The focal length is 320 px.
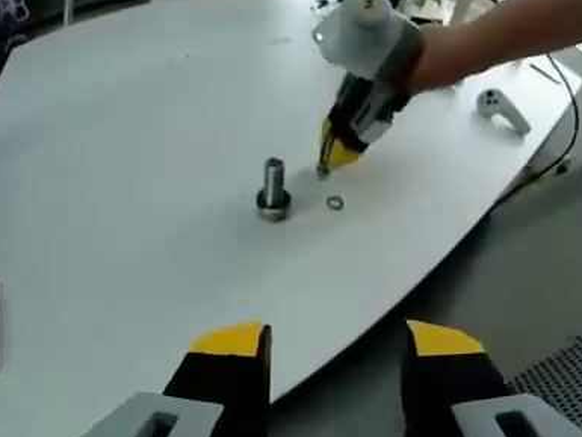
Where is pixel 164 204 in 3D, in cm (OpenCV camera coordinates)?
(-14.4, -1.2, 34.3)

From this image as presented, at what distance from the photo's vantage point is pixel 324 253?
0.32m

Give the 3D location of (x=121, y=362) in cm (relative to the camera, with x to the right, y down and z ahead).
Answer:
(-14.9, 12.6, 23.0)

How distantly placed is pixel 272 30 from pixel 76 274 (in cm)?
72.1

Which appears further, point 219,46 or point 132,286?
point 219,46

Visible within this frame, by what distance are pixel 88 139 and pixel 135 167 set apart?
11.9 cm

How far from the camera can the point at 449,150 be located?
453mm

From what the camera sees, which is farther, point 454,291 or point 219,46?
point 219,46

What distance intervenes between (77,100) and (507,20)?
64.7 centimetres

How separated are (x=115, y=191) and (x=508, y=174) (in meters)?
0.57

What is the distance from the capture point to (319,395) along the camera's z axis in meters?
0.24

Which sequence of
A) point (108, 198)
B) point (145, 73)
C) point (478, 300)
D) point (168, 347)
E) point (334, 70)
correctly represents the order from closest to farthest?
1. point (168, 347)
2. point (478, 300)
3. point (108, 198)
4. point (145, 73)
5. point (334, 70)

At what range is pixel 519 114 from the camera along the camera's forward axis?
1.638 feet

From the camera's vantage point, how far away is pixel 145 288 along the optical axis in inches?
10.96

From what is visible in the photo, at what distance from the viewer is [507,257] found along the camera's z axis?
29.3 cm

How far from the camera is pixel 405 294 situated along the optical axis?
11.60 inches

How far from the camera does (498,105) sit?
0.52 meters

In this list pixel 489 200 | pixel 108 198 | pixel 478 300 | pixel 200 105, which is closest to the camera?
pixel 478 300

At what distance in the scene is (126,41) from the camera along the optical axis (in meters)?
0.65

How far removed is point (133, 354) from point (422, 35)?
0.38 meters

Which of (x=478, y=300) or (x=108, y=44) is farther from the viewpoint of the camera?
(x=108, y=44)

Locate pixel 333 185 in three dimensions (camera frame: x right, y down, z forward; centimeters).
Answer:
(5.1, -4.0, 38.3)

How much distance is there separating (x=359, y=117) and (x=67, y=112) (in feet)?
1.63
